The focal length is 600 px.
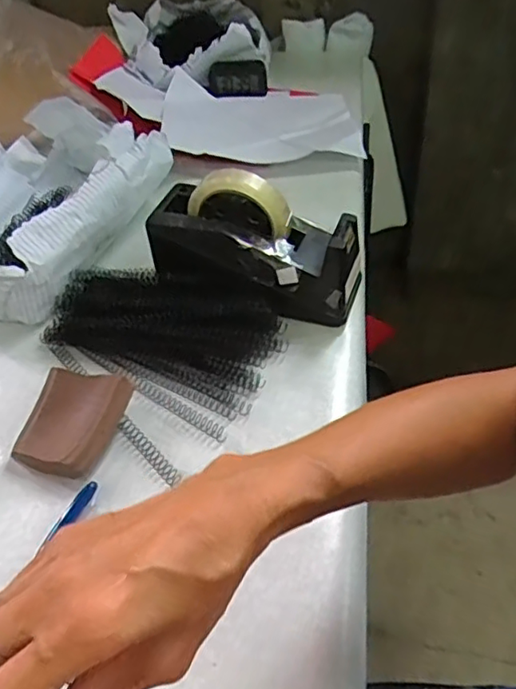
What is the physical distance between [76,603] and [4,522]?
0.960ft

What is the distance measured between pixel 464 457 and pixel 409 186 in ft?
3.495

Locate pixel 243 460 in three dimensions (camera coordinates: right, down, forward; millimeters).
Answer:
(-7, 56, 289)

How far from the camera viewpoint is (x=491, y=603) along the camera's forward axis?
1211mm

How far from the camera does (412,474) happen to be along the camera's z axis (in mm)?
329

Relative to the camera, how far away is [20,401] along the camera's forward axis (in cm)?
54.9

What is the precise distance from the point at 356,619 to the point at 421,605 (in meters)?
0.918

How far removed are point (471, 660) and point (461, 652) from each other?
0.021 m

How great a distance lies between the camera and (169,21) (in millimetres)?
1033

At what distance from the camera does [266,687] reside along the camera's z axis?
14.91 inches

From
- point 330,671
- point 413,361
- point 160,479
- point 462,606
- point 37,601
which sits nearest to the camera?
point 37,601

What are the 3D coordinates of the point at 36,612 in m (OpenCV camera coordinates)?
(-0.079, 0.096, 0.217)

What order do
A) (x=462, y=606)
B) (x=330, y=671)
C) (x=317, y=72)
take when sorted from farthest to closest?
1. (x=462, y=606)
2. (x=317, y=72)
3. (x=330, y=671)

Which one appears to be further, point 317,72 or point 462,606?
point 462,606

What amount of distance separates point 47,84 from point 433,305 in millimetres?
1070

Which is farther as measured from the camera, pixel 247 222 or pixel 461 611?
pixel 461 611

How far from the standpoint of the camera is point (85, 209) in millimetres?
616

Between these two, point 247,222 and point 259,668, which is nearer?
point 259,668

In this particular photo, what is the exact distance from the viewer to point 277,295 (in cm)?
57.1

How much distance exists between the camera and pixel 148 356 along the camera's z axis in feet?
1.843

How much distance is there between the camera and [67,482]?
483 millimetres

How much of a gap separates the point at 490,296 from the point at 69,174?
111.6 cm

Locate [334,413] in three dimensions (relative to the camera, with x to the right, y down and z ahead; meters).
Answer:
(0.066, 0.059, 0.519)
